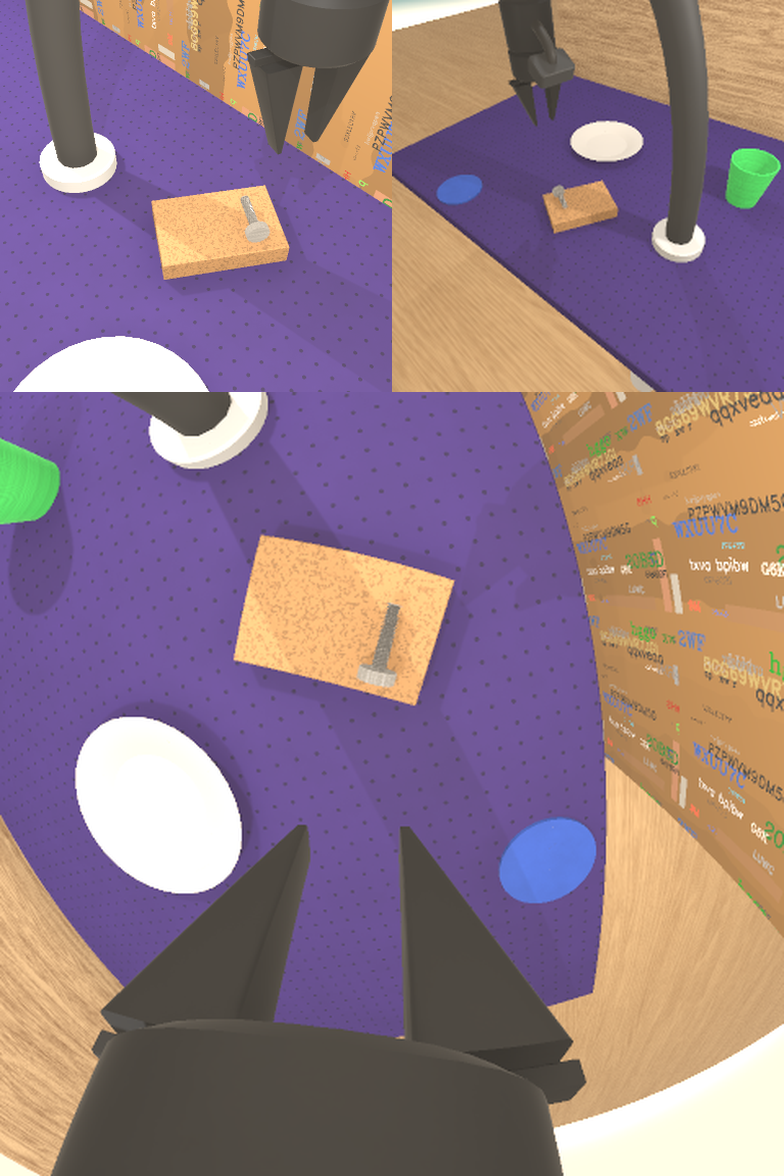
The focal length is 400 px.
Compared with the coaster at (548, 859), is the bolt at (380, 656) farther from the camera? no
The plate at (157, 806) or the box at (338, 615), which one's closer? the box
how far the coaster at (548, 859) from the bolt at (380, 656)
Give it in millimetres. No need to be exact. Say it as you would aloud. two hundred thirty-six millimetres
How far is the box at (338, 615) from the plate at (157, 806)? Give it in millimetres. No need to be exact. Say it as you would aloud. two hundred thirty-six millimetres
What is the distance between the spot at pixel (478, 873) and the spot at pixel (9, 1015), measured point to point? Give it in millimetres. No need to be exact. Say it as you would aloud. five hundred eighty-four millimetres
